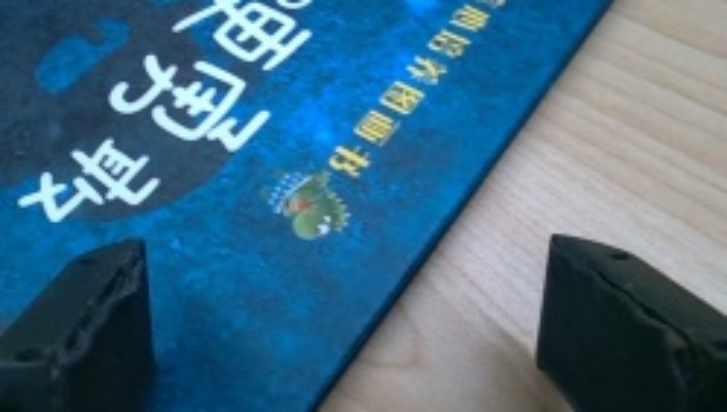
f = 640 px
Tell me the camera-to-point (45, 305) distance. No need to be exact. About 7 cm
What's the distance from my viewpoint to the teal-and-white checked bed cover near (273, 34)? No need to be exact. Not found
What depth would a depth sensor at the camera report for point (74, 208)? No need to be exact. About 12 cm
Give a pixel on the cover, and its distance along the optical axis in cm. (261, 74), 14 cm
